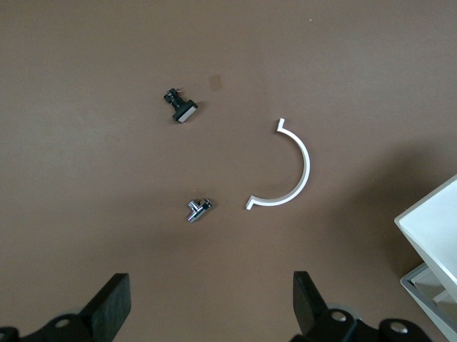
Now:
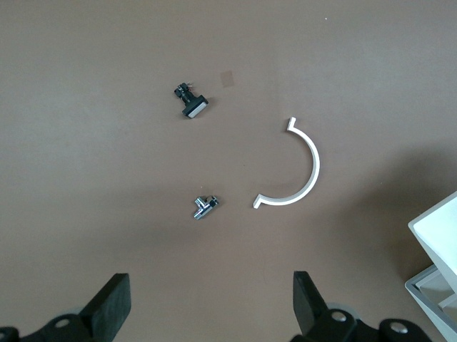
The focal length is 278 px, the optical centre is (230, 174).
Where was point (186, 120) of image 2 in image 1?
[177, 125]
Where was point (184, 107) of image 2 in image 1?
[174, 112]
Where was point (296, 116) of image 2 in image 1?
[285, 117]
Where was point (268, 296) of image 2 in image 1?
[265, 296]
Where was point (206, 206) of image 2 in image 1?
[199, 209]
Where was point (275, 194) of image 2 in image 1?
[267, 194]
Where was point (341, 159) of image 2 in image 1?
[332, 158]
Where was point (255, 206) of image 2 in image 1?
[248, 208]
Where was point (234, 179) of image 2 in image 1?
[226, 181]
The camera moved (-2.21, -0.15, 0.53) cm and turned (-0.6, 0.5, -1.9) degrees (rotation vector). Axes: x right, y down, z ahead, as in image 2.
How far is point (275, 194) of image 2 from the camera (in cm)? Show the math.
Match in image 1: (267, 194)
Lens distortion: small
With the camera's turn undone = (267, 194) rotated by (0.6, -0.5, 1.9) degrees = (264, 192)
Shift in x = 264 − 275 = -11 px
Pixels from centre = 264 − 230 = 34 px
Depth = (focal length × move right − pixels from centre × move ahead) / shift = (278 × (-2.21) − 34 × 0.53) / (-11) = (-614.38 − 18.02) / (-11) = -632.4 / (-11) = 57.5 cm
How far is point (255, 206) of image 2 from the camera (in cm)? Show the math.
Match in image 1: (248, 208)
Lens distortion: small
With the camera's turn undone = (248, 208) rotated by (0.6, -0.5, 1.9) degrees = (244, 206)
Shift in x = 244 − 255 = -11 px
Pixels from centre = 244 − 230 = 14 px
Depth = (focal length × move right − pixels from centre × move ahead) / shift = (278 × (-2.21) − 14 × 0.53) / (-11) = (-614.38 − 7.42) / (-11) = -621.8 / (-11) = 56.5 cm
